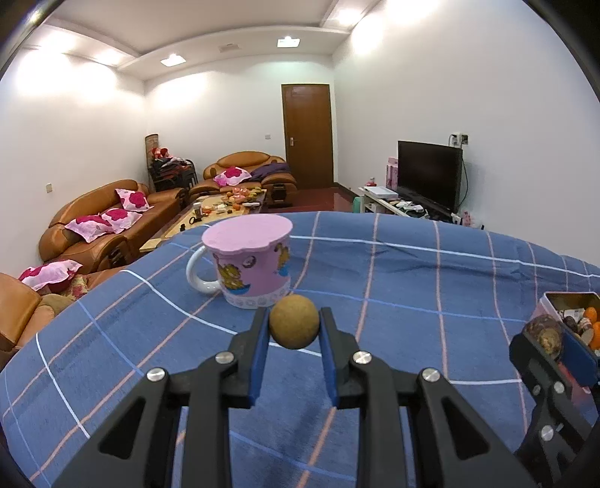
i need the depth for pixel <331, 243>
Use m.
That's 0.321 metres.
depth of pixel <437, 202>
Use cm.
140.3 centimetres.
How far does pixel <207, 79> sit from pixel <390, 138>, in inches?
They're about 133.5 inches apart.
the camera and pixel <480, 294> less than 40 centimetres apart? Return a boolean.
true
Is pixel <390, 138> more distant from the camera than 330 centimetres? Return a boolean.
false
